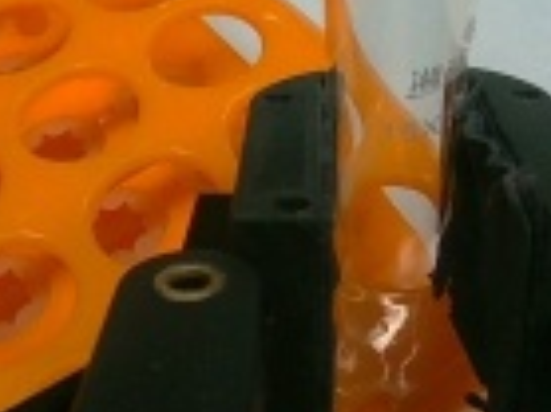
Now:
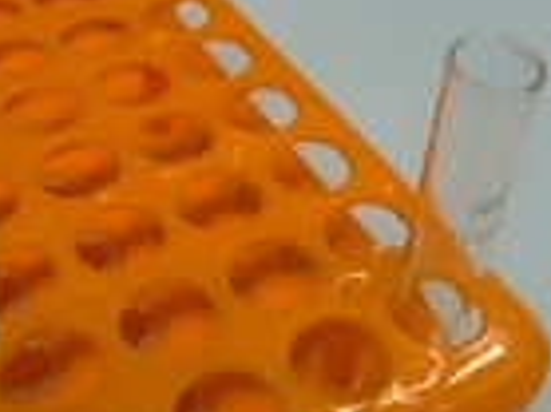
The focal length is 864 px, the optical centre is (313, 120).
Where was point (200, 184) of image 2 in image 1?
[62, 95]
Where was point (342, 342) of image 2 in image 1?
hidden
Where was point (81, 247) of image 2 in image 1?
out of view
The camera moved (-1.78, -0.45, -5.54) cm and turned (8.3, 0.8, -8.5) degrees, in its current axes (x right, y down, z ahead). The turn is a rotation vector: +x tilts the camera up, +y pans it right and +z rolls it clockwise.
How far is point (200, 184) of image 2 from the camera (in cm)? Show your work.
Match in image 1: (62, 95)
Lens distortion: small
With the camera's turn undone = (62, 95) rotated by (-8.3, -0.8, 8.5) degrees = (45, 182)
Parallax in x = 45 - 200 = -155 px
Pixels from centre = 45 - 313 = -268 px
Depth = (focal length * move right - pixels from centre * move ahead) / parallax = (864 * (-1.78) - (-268) * (-5.54)) / (-155) = (-1537.92 - 1484.72) / (-155) = -3022.64 / (-155) = 19.5 cm
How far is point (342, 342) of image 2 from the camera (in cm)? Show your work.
Match in image 1: hidden, so can't triangulate
Depth by eye ≈ 16.1 cm
